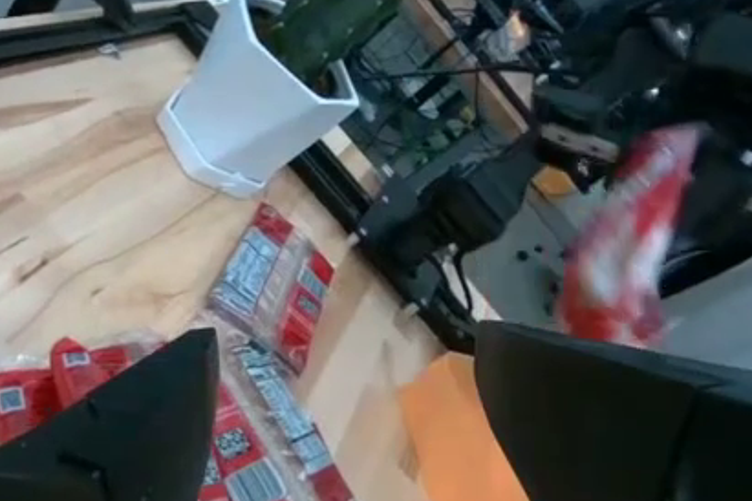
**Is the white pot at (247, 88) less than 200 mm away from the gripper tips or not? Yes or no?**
no

